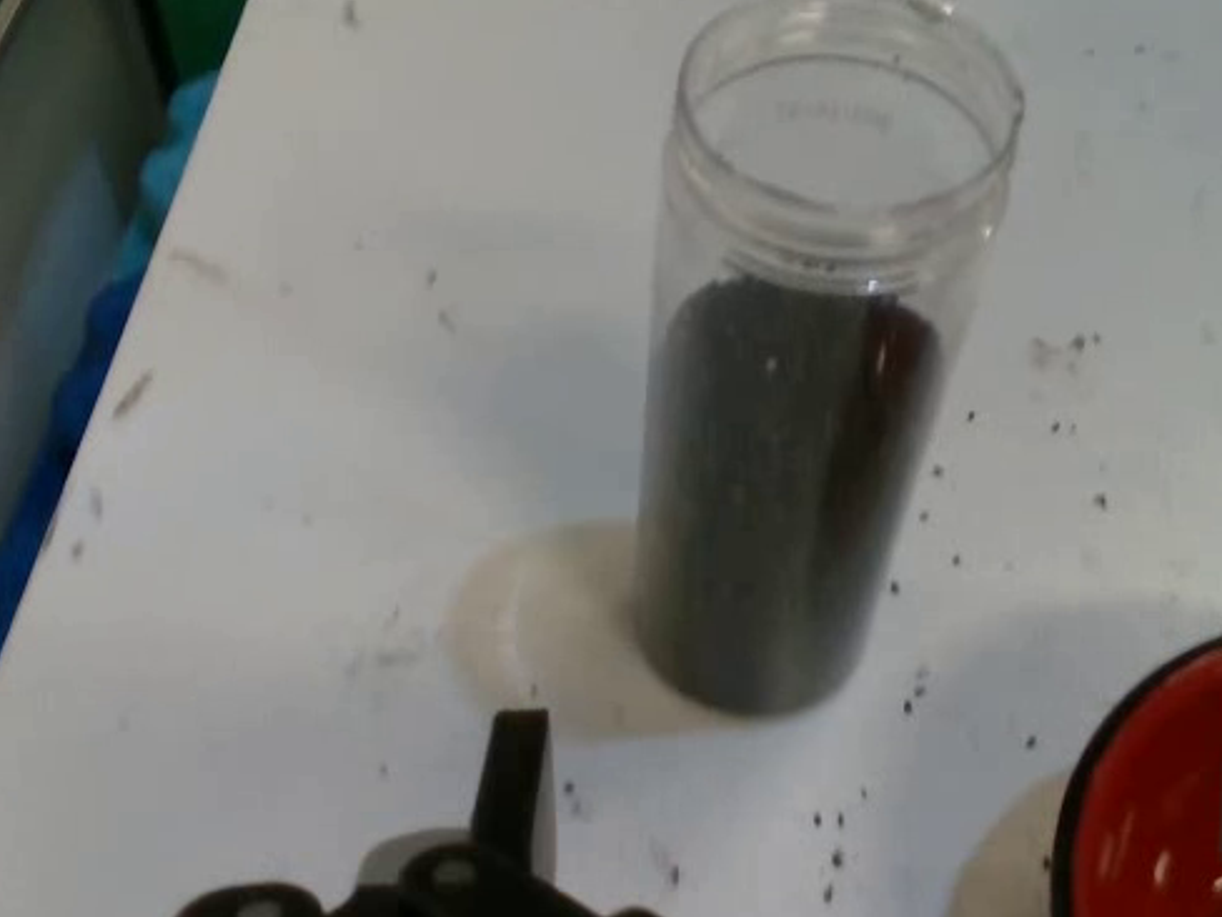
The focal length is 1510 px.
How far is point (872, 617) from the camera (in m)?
0.39
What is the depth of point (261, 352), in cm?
47.1
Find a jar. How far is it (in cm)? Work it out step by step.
Location: (840, 146)
Opposite edges: (654, 319), (946, 377)
Size in the image = sqrt((946 - 654)^2 + (377 - 319)^2) = 298 px
True size ≈ 6.1 cm
Distance from the camera = focal length * true size / size in the image = 1510 * 6.1 / 298 = 30.9 cm
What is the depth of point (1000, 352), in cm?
47.6
